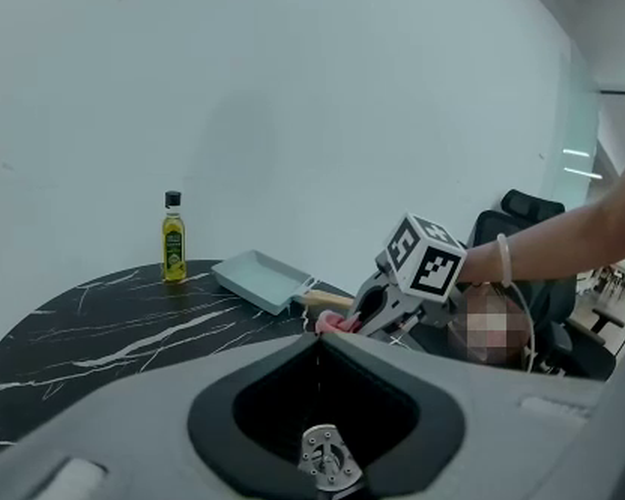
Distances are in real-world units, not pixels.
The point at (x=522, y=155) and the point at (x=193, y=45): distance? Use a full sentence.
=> The point at (x=522, y=155) and the point at (x=193, y=45) are 1.758 meters apart.
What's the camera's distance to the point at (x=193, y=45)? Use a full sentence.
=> Seen from the camera, the point at (x=193, y=45) lies at a depth of 0.540 meters.
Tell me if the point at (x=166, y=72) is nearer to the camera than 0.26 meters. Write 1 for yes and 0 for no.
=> 0
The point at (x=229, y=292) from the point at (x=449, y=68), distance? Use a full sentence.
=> The point at (x=229, y=292) and the point at (x=449, y=68) are 1.225 meters apart.
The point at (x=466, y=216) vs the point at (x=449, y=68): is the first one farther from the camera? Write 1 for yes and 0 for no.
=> 1
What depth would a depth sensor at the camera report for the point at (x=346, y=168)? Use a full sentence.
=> The z-distance from the camera to the point at (x=346, y=168) is 0.834 meters.
